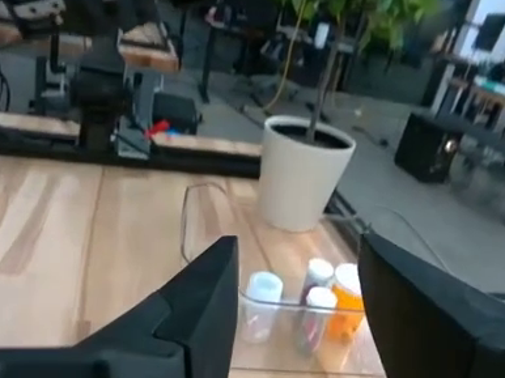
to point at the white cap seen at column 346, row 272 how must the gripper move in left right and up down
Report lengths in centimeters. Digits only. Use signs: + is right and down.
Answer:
+6.9, +17.7
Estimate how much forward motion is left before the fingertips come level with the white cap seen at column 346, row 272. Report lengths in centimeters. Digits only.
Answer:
27.2
